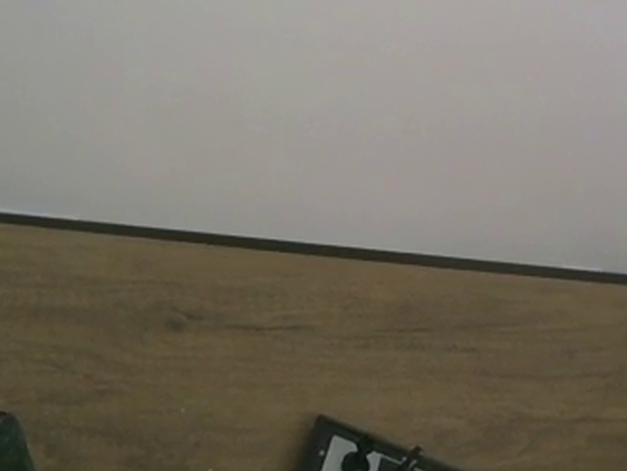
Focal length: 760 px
Q1. Let me know the depth of the point at x=531, y=91. Use inches.
A1. 25 inches

Q2. quick q: the point at x=440, y=176 farther from cam than the point at x=222, y=97?
A2. yes

Q3. How far is the point at x=404, y=421 away from the point at x=435, y=74? Use inches.
A3. 11 inches

Q4. Camera-to-point at x=435, y=74 range? Use inches.
A4. 24 inches

Q5. Could you estimate how far the point at x=404, y=421 is from the camera? Use inches.
A5. 21 inches

Q6. In three-dimensional space, how far apart are the point at x=222, y=97 and the point at x=531, y=91? Use inches.
A6. 10 inches

Q7. From where this photo was taken, how far away is the point at x=593, y=43? Use inches.
A7. 24 inches

